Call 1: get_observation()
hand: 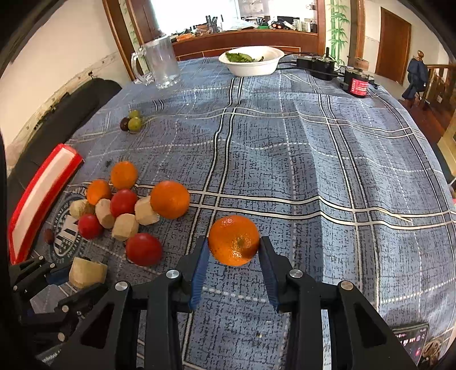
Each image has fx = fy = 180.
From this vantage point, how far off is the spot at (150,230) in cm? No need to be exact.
16 cm
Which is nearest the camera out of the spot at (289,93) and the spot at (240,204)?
The spot at (240,204)
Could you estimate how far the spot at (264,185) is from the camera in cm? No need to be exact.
16 cm
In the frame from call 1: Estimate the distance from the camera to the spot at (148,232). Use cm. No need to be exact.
16 cm
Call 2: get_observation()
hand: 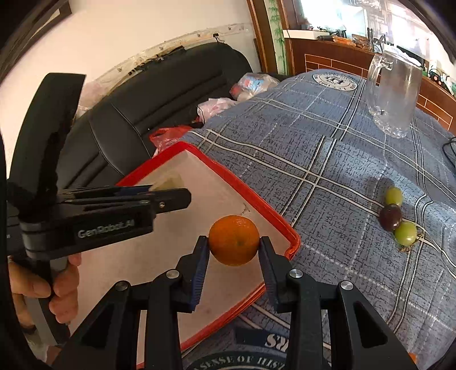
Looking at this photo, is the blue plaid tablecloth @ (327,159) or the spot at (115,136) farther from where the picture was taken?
The spot at (115,136)
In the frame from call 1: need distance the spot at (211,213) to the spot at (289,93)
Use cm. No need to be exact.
24 cm
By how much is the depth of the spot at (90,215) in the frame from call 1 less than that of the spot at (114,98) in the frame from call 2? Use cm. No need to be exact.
48 cm
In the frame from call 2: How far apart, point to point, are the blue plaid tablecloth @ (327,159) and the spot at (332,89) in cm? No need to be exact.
27 cm
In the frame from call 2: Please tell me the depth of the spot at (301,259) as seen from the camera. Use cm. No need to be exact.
14 cm
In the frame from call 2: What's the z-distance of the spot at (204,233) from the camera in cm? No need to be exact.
17 cm
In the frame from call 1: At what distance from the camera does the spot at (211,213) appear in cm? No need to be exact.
16 cm
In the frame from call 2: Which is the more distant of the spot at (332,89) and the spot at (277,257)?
The spot at (332,89)
